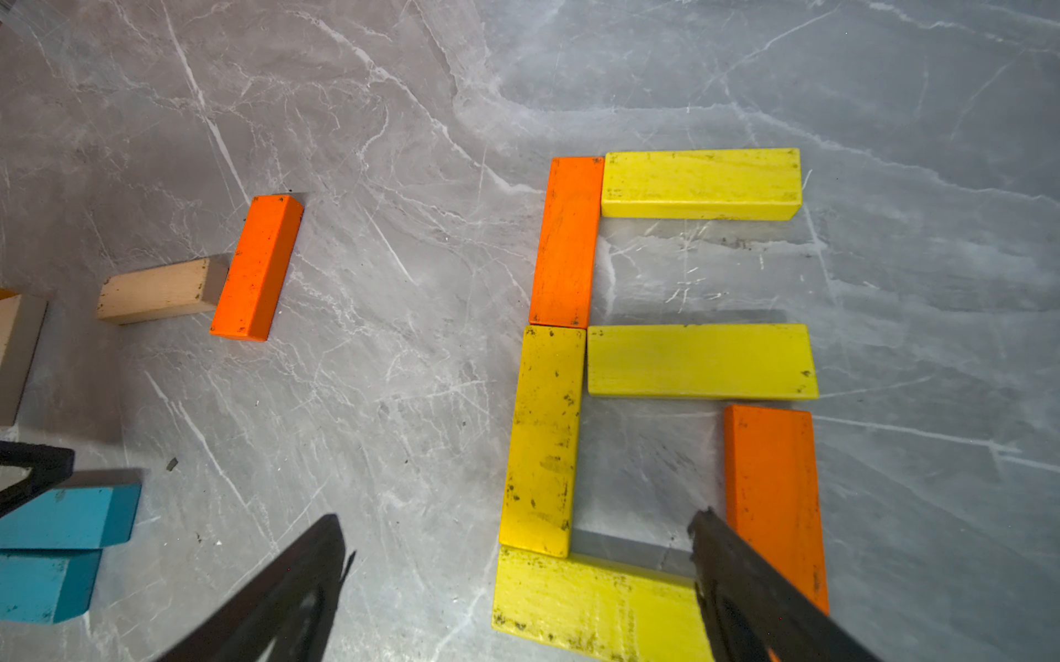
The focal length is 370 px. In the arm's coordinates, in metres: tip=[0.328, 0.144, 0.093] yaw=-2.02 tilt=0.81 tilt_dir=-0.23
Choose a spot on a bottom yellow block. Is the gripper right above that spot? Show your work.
Bottom yellow block: at (616, 612)
Where the gripper would land: (555, 505)
Error right in the picture ≈ 0.022 m
Error up in the picture ≈ -0.034 m
Picture right, in the arm's axes = (cos(yaw), sin(yaw)) = (cos(-2.02), sin(-2.02)) = (-0.434, -0.901)
Picture up, in the arm's axes = (-sin(yaw), cos(yaw)) = (0.901, -0.434)
Move = error right · picture right + error up · picture up = 0.022 · (-0.434, -0.901) + (-0.034) · (0.901, -0.434) = (-0.040, -0.005) m
New position = tip + move = (0.328, 0.144) + (-0.040, -0.005) = (0.288, 0.139) m
Length of the move = √((-0.040)² + (-0.005)²) = 0.040 m
Lined up (within 0.02 m)? 0.040 ≥ 0.02, so no
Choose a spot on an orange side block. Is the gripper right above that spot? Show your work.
Orange side block: at (770, 458)
Where the gripper would land: (555, 505)
Error right in the picture ≈ 0.084 m
Error up in the picture ≈ 0.018 m
Picture right, in the arm's axes = (cos(yaw), sin(yaw)) = (cos(-2.02), sin(-2.02)) = (-0.434, -0.901)
Picture up, in the arm's axes = (-sin(yaw), cos(yaw)) = (0.901, -0.434)
Move = error right · picture right + error up · picture up = 0.084 · (-0.434, -0.901) + 0.018 · (0.901, -0.434) = (-0.020, -0.083) m
New position = tip + move = (0.328, 0.144) + (-0.020, -0.083) = (0.308, 0.061) m
Length of the move = √((-0.020)² + (-0.083)²) = 0.085 m
Lined up (within 0.02 m)? 0.085 ≥ 0.02, so no
